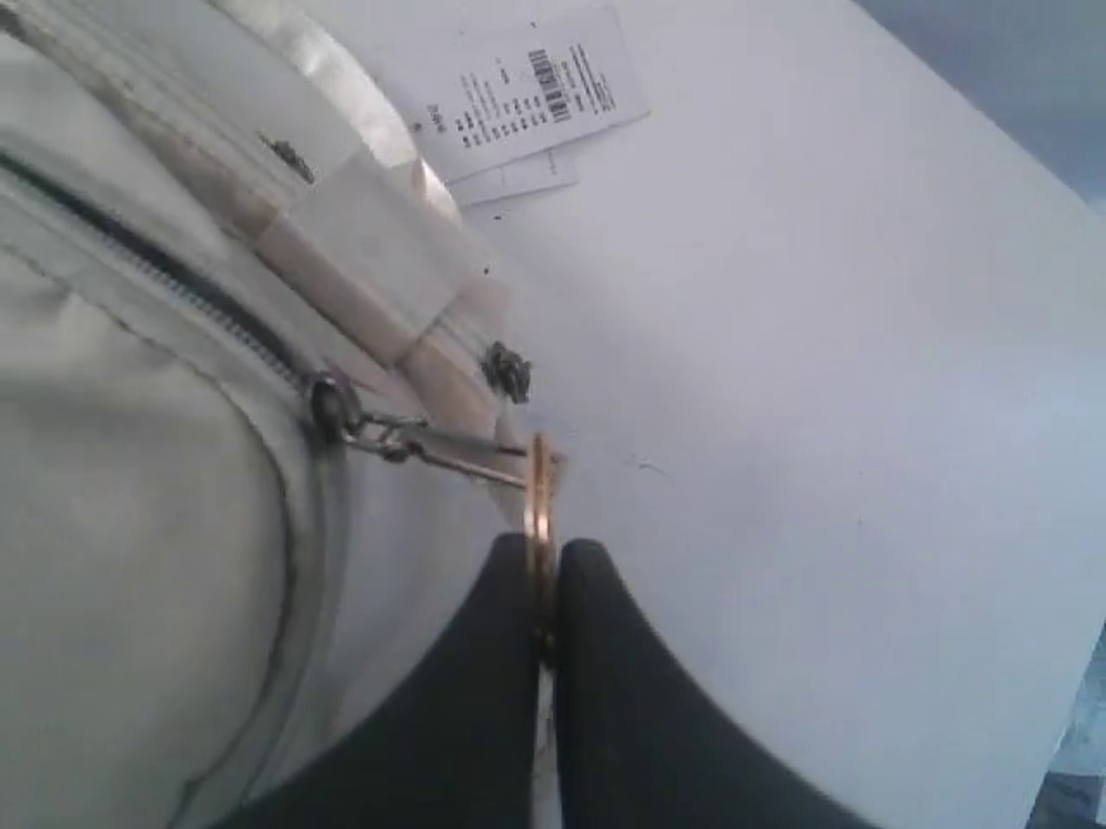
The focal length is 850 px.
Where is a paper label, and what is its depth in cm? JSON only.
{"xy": [486, 102], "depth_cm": 34.0}
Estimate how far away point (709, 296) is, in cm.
36.9
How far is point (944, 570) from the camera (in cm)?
40.6
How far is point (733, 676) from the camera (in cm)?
37.2
